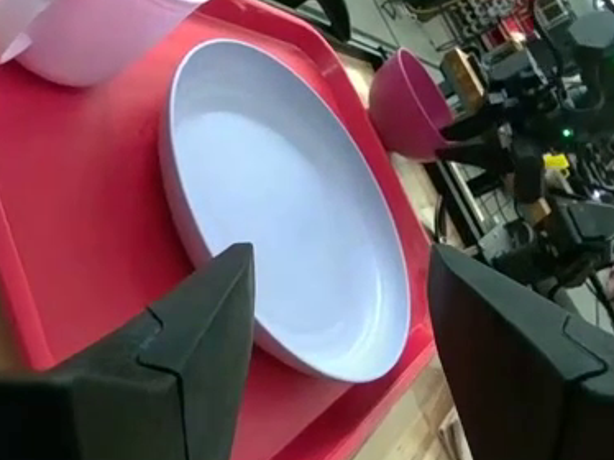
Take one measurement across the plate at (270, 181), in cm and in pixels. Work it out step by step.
Physical size ≈ 23.9 cm
Edge pixels: (181, 63), (387, 372)
Size in the image = √((387 − 181)² + (372 − 63)²) = 371 px
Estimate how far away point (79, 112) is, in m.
0.289
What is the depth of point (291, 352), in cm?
28.3
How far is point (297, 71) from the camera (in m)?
0.562
